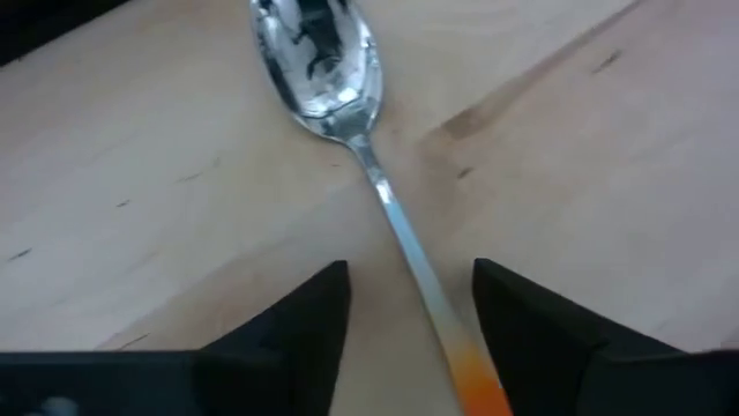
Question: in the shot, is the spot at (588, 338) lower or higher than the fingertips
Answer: Lower

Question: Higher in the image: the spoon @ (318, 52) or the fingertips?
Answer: The spoon @ (318, 52)

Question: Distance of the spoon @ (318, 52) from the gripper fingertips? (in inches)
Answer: Roughly 3 inches

